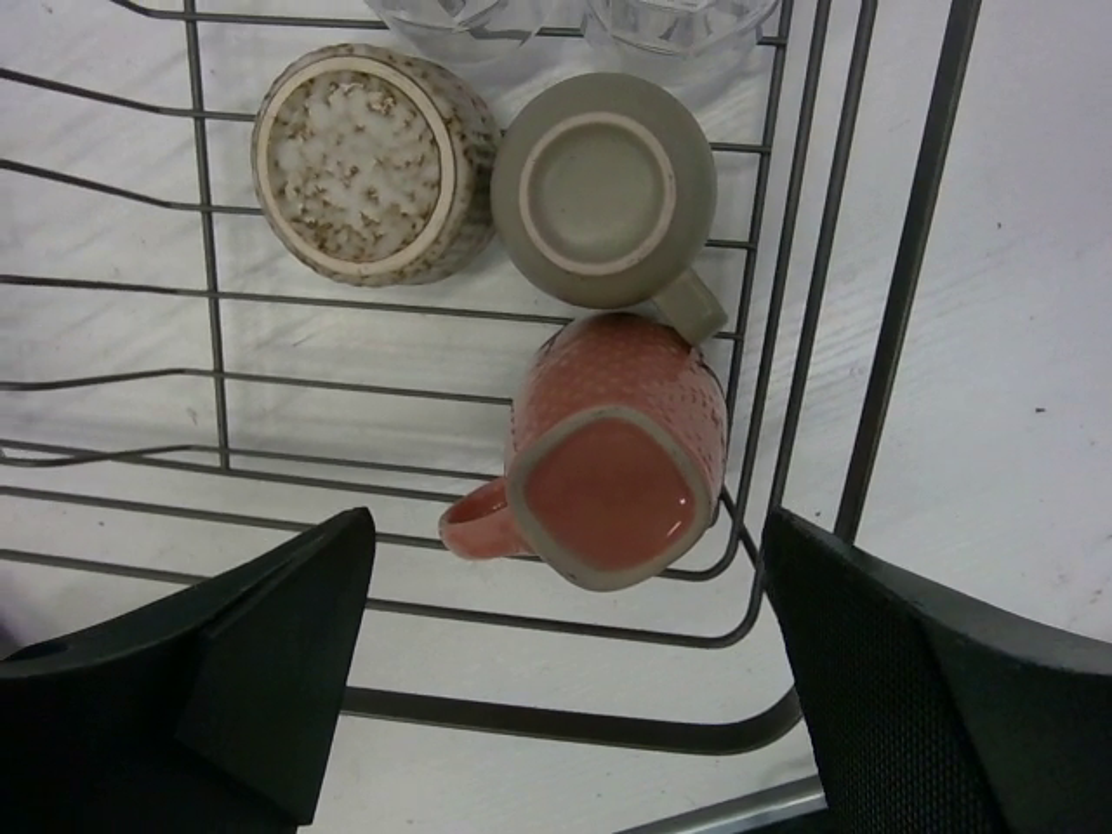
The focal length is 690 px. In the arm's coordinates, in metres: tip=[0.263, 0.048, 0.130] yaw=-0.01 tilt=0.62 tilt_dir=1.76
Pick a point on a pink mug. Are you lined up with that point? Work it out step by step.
Pink mug: at (608, 490)
Going straight down, the gripper lands at: (568, 496)
Gap right in the image: about 0.010 m
Gap up in the image: about 0.002 m
Image right, in the arm's axes = (cos(yaw), sin(yaw)) = (cos(-0.01), sin(-0.01)) = (1.000, -0.010)
Image up, in the arm's axes = (-sin(yaw), cos(yaw)) = (0.010, 1.000)
Move = gap right * image right + gap up * image up = 0.010 * (1.000, -0.010) + 0.002 * (0.010, 1.000) = (0.010, 0.002) m
Target = tip + move = (0.263, 0.048) + (0.010, 0.002) = (0.273, 0.050) m
Distance to move = sqrt(0.010^2 + 0.002^2) = 0.010 m
Lined up (within 0.02 m)? 0.010 < 0.02, so yes
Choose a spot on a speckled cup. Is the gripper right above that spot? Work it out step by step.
Speckled cup: at (384, 200)
Going straight down, the gripper lands at: (568, 496)
Gap right in the image: about -0.059 m
Gap up in the image: about 0.068 m
Image right, in the arm's axes = (cos(yaw), sin(yaw)) = (cos(-0.01), sin(-0.01)) = (1.000, -0.010)
Image up, in the arm's axes = (-sin(yaw), cos(yaw)) = (0.010, 1.000)
Move = gap right * image right + gap up * image up = -0.059 * (1.000, -0.010) + 0.068 * (0.010, 1.000) = (-0.058, 0.069) m
Target = tip + move = (0.263, 0.048) + (-0.058, 0.069) = (0.205, 0.117) m
Distance to move = sqrt((-0.058)^2 + 0.069^2) = 0.090 m
Lined up (within 0.02 m)? 0.090 >= 0.02, so no
